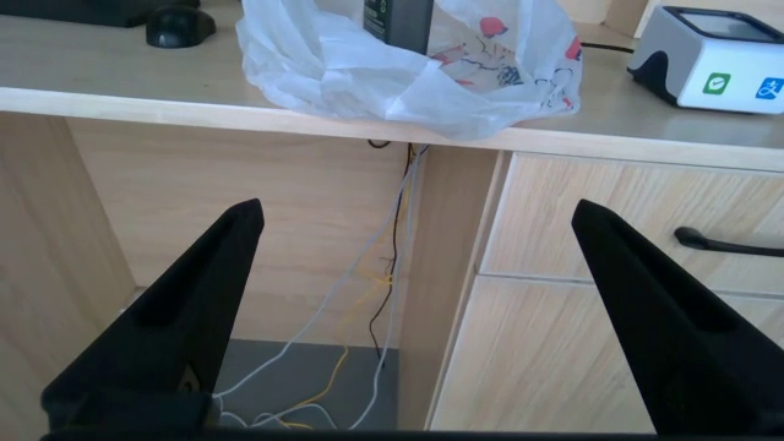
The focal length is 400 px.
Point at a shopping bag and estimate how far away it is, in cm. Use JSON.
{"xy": [406, 67], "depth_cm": 20.0}
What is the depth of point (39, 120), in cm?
74.0
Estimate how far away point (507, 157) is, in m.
0.32
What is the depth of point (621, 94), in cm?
36.9
